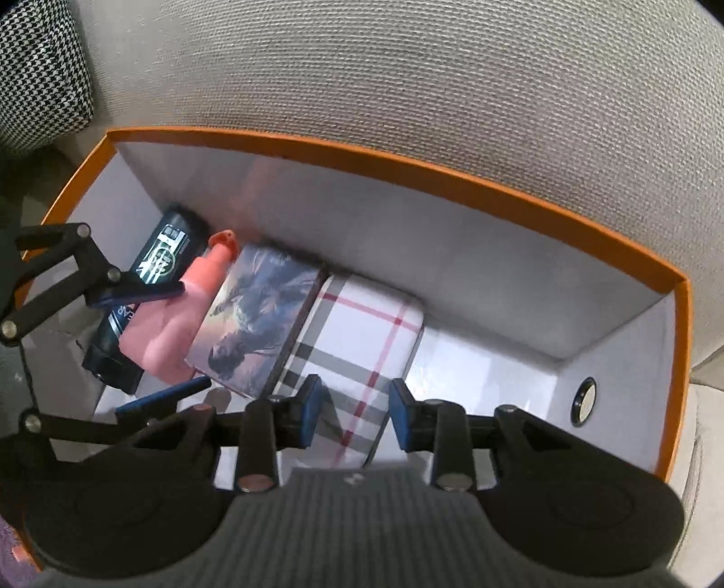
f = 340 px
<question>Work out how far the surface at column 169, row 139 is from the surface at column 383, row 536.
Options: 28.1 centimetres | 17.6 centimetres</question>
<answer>17.6 centimetres</answer>
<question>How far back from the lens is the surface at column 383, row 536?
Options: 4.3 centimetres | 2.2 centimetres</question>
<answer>4.3 centimetres</answer>
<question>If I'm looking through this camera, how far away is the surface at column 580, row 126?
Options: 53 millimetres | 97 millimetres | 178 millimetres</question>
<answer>97 millimetres</answer>
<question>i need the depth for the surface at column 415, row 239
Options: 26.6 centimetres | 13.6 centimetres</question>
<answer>13.6 centimetres</answer>
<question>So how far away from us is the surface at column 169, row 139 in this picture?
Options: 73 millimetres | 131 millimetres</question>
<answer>131 millimetres</answer>
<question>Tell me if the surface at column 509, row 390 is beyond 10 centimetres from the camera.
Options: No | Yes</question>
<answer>Yes</answer>
